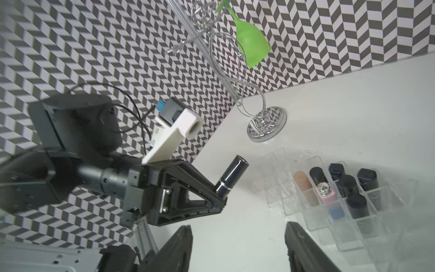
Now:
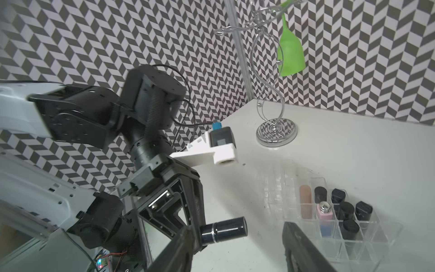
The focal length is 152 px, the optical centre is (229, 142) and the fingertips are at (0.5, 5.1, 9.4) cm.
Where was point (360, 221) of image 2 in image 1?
[368, 192]
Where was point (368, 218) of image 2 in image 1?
[376, 184]
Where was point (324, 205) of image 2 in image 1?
[323, 186]
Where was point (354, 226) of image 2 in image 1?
[360, 200]
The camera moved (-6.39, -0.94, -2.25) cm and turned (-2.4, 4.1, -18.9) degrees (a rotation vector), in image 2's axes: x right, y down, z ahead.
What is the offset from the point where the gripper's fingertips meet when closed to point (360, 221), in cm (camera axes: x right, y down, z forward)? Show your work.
Same point in image 1: (368, 192)
Lens distortion: small
Corrected for the turn = (368, 192) rotated by (2.4, -4.1, 18.9) degrees = (327, 220)
Shift in x = 327 - 360 = -33 px
Pixels from centre = 327 - 229 = 98 px
Depth = (focal length · move right - pixels from centre · move ahead) / shift = (152 · (-6.39) - 98 · (-2.25)) / (-33) = (-971.28 - (-220.5)) / (-33) = -750.78 / (-33) = 22.8 cm
Right of the camera ≈ 19.7 cm
Down from the camera ≈ 11.1 cm
From the fingertips = (right, down, depth) - fingertips = (19.7, 11.1, 22.8) - (0.5, 5.1, 9.4) = (19.2, 6.0, 13.4) cm
Between the fingers? no
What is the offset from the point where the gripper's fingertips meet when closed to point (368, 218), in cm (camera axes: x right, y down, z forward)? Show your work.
Same point in image 1: (376, 184)
Lens distortion: small
Corrected for the turn = (376, 184) rotated by (2.4, -4.1, 18.9) degrees = (336, 215)
Shift in x = 336 - 368 = -32 px
Pixels from centre = 336 - 229 = 107 px
Depth = (focal length · move right - pixels from centre · move ahead) / shift = (152 · (-6.39) - 107 · (-2.25)) / (-32) = (-971.28 - (-240.75)) / (-32) = -730.53 / (-32) = 22.8 cm
Right of the camera ≈ 20.9 cm
Down from the camera ≈ 10.6 cm
From the fingertips = (right, down, depth) - fingertips = (20.9, 10.6, 22.8) - (0.5, 5.1, 9.4) = (20.4, 5.5, 13.4) cm
Between the fingers? no
